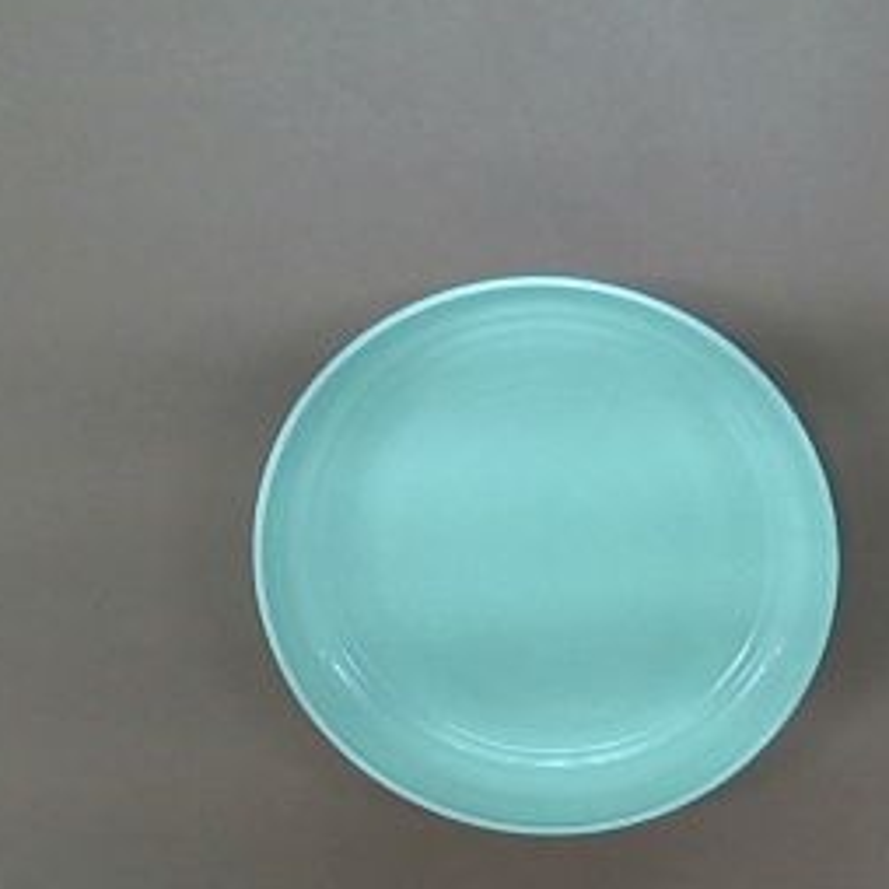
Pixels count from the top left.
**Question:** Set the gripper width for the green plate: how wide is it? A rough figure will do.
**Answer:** 20 centimetres

